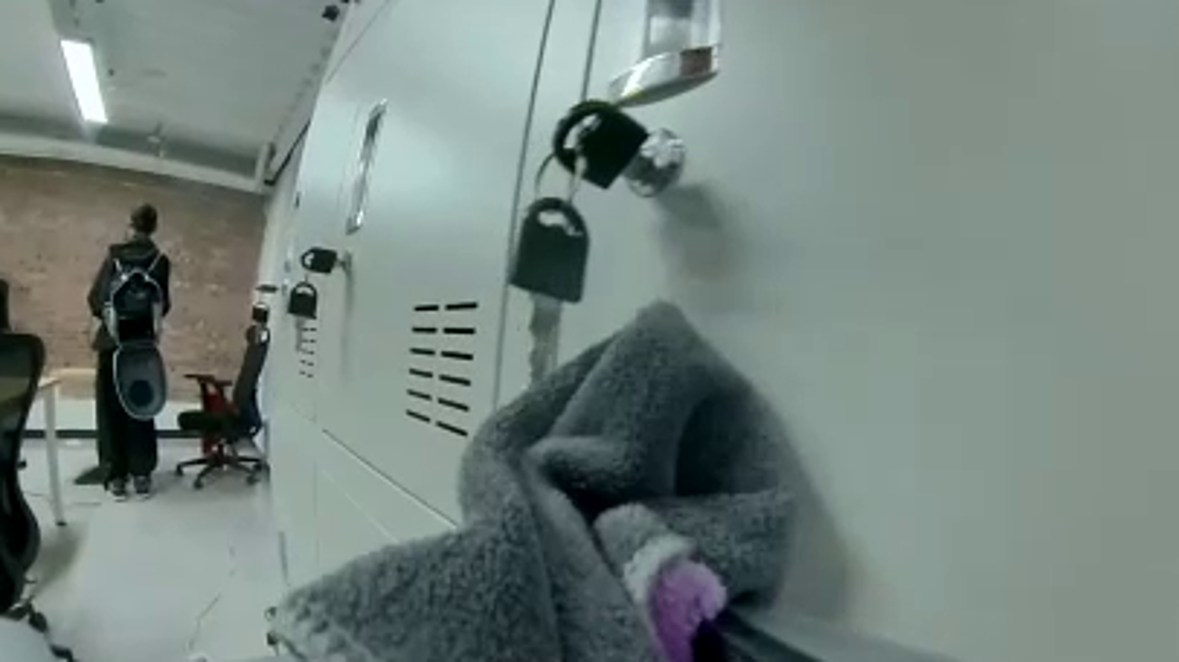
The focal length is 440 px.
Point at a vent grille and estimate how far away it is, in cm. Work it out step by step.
Location: (439, 370)
Edge pixels: (438, 430), (443, 302)
Size in the image = sqrt((443 - 438)^2 + (430 - 302)^2) = 128 px
Actual size: about 6.2 cm
Depth = focal length * actual size / size in the image = 440 * 6.2 / 128 = 21.3 cm
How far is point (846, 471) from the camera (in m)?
0.092
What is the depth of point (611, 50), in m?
0.142
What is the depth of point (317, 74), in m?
2.388
